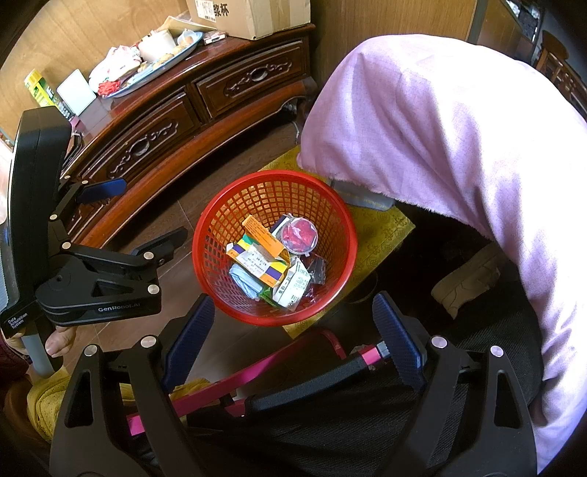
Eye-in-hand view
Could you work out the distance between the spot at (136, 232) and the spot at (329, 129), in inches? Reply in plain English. The vector from the spot at (136, 232) to the spot at (329, 129) has a length of 30.5 inches.
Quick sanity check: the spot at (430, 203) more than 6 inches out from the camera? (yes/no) yes
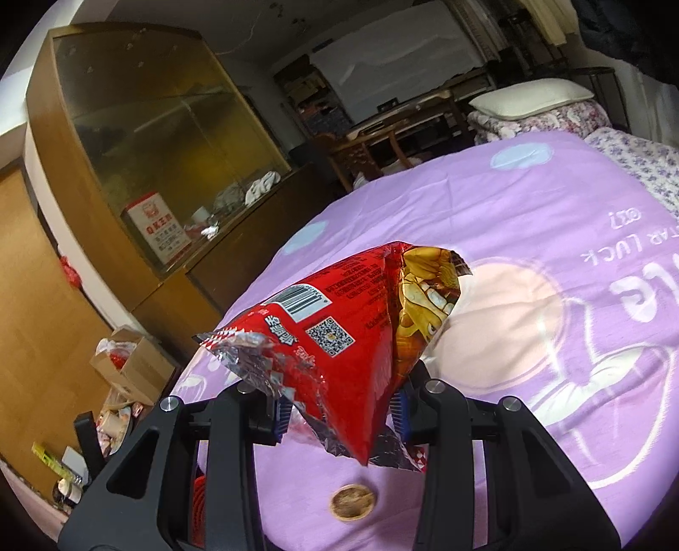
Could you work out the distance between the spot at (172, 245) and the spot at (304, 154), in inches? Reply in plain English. The vector from the spot at (172, 245) to the spot at (304, 154) has a length of 86.8 inches.
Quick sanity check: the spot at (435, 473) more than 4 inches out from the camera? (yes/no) no
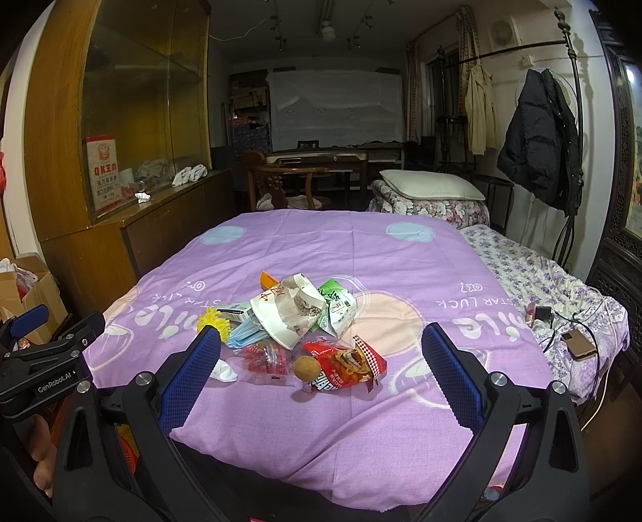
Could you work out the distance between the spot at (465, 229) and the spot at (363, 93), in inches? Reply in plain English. The vector from the spot at (465, 229) to the spot at (363, 93) has a length of 104.7 inches.
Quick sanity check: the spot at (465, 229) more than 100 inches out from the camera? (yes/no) no
